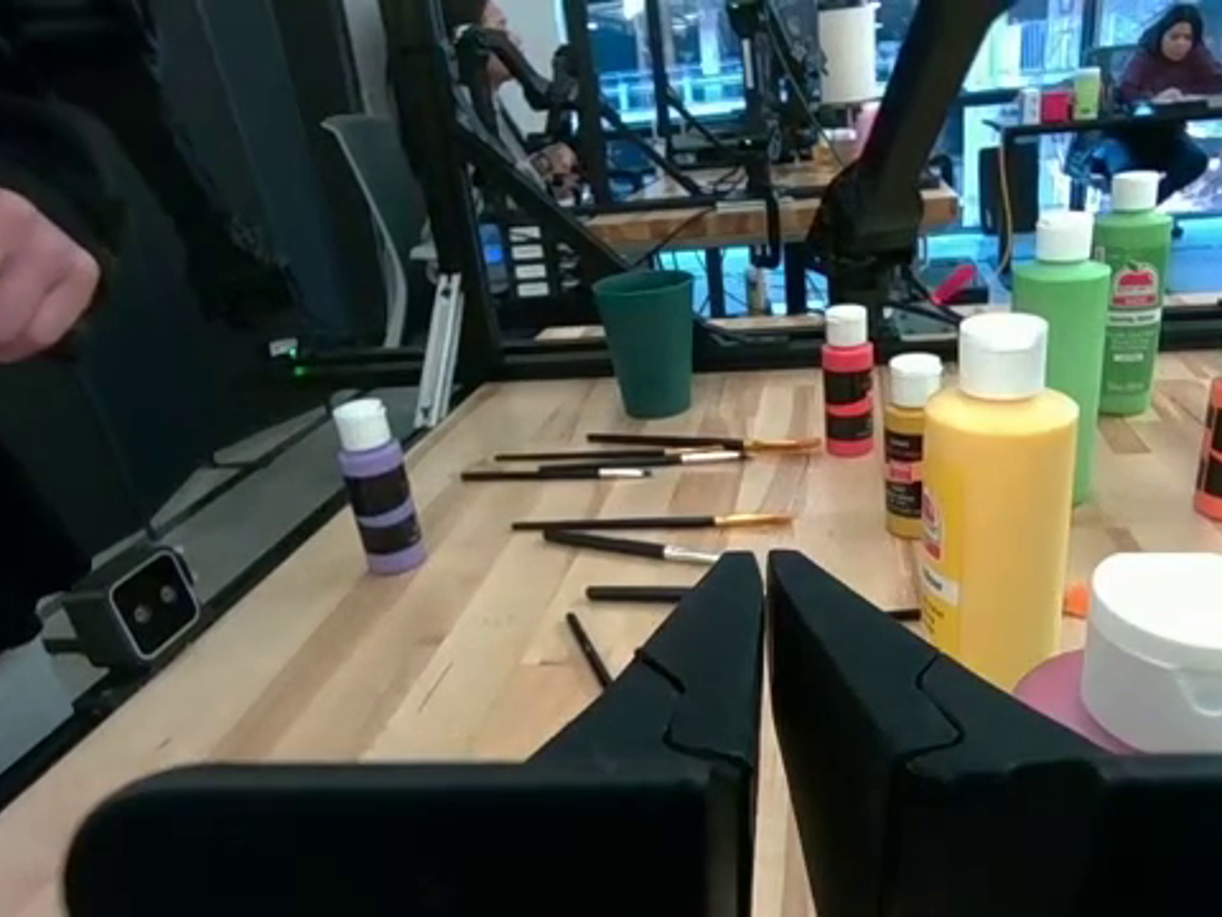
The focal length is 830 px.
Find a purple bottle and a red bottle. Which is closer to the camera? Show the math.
Purple bottle: at (372, 454), depth ≈ 45.7 cm
Red bottle: at (846, 352), depth ≈ 54.6 cm
Depths: 45.7 < 54.6
Closer to the camera: purple bottle
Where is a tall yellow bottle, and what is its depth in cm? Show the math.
Position in the image: (999, 431)
Edge pixels: (922, 494), (1070, 506)
Span in pixels = sqrt((1070 - 922)^2 + (506 - 494)^2) = 148 px
True span ≈ 4.7 cm
Distance from the camera = focal length * true span / span in pixels = 830 * 4.7 / 148 = 26.4 cm
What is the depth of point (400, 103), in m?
0.699
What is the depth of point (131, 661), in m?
0.399
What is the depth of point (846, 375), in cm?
55.3
